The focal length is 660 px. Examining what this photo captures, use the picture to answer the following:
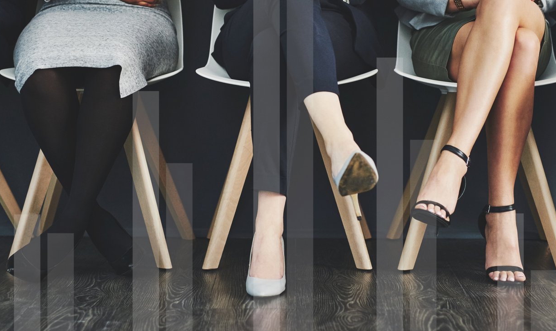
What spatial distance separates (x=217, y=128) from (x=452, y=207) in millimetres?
1006

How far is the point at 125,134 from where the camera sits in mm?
1688

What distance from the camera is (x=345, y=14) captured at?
1819 mm

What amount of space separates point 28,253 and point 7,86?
0.91m

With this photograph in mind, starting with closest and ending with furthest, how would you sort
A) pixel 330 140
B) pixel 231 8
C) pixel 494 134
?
pixel 330 140 < pixel 494 134 < pixel 231 8

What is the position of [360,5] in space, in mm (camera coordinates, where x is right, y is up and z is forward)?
(247, 481, 1956)

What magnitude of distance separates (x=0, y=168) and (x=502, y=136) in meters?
1.66

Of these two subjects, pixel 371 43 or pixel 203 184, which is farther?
pixel 203 184

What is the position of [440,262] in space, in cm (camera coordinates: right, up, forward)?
(45, -27, 184)

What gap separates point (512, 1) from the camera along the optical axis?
5.29 ft

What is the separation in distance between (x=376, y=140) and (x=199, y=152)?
2.01 feet

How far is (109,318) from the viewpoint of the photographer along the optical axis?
1390 millimetres

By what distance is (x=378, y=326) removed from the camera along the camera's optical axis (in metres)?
1.33

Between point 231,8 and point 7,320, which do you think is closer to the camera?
point 7,320

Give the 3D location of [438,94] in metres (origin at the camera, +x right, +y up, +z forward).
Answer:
(0.55, 0.24, 2.24)

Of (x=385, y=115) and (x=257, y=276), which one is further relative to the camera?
(x=385, y=115)

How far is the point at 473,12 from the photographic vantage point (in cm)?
181

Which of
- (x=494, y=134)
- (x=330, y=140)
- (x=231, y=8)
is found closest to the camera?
(x=330, y=140)

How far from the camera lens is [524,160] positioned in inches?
71.4

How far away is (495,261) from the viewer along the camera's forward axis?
1.65 m

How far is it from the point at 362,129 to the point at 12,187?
4.01 ft

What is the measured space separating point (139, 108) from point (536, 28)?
1.10m

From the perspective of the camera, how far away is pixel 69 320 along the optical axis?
1.37m
